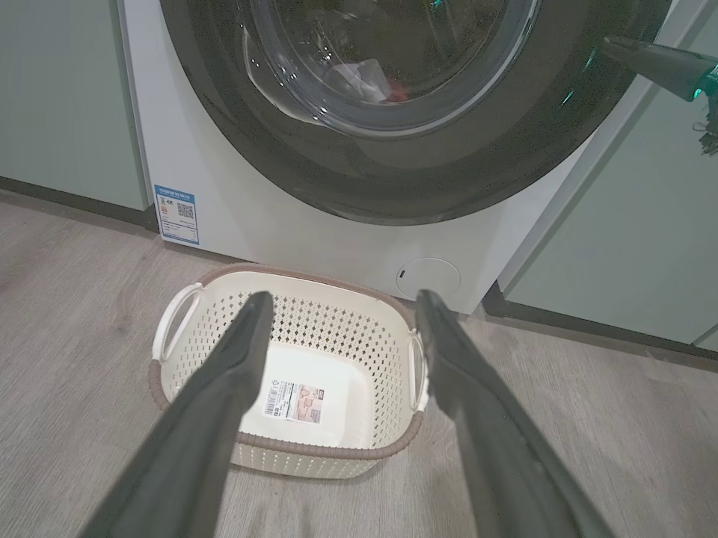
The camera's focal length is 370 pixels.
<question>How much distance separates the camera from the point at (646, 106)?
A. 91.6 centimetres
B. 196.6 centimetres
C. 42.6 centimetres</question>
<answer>C. 42.6 centimetres</answer>
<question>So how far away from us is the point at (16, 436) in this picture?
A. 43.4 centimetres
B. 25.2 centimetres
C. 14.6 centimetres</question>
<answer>A. 43.4 centimetres</answer>
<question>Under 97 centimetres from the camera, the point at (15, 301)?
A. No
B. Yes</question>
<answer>B. Yes</answer>
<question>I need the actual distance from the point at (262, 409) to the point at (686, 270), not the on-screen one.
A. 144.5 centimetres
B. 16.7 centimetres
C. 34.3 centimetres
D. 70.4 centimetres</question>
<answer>D. 70.4 centimetres</answer>
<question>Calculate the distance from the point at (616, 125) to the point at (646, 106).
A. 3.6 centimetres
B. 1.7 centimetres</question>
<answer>A. 3.6 centimetres</answer>
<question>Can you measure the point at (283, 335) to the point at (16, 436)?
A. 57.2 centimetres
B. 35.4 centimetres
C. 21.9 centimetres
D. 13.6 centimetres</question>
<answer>B. 35.4 centimetres</answer>
